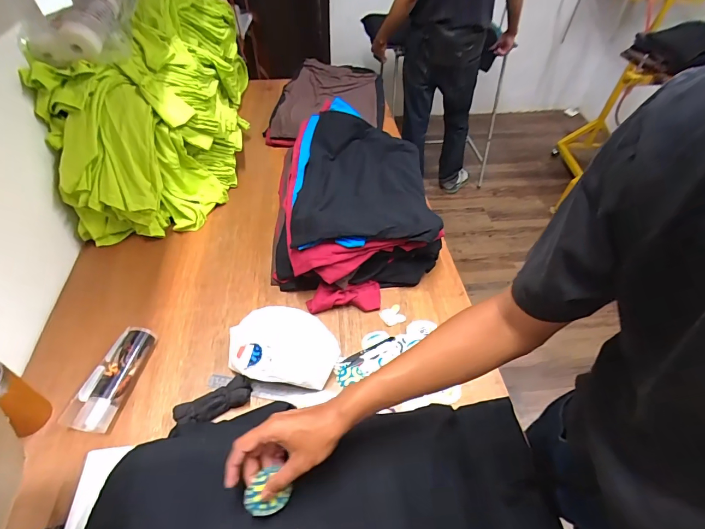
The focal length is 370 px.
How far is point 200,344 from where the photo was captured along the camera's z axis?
737mm

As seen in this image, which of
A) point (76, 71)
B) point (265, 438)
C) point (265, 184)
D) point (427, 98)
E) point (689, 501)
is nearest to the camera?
point (689, 501)

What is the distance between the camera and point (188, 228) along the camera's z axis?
926mm

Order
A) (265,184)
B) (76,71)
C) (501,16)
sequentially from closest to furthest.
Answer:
1. (76,71)
2. (265,184)
3. (501,16)

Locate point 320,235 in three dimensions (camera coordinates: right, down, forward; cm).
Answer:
(-6.3, -5.8, 73.2)

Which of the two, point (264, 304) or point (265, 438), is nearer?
point (265, 438)

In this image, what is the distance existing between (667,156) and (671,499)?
0.279 metres

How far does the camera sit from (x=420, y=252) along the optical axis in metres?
0.812

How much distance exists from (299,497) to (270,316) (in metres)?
0.335

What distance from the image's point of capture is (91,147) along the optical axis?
0.775 meters

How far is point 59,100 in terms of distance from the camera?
29.89 inches

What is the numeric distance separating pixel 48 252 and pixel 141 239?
18.0 centimetres

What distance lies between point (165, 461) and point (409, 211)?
62.8 centimetres

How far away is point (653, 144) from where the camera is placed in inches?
9.65

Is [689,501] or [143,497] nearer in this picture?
[689,501]

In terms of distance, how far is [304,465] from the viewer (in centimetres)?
43.9

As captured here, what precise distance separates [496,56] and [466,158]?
0.686m

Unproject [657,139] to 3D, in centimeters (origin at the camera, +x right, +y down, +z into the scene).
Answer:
(20.2, -8.3, 24.2)

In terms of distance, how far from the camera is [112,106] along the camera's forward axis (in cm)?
78.3

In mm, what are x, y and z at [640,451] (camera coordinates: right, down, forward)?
(269, 174, 344)

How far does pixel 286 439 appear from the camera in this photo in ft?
1.450

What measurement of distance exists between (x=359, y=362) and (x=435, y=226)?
1.050 ft

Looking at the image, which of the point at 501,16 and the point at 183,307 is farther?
the point at 501,16
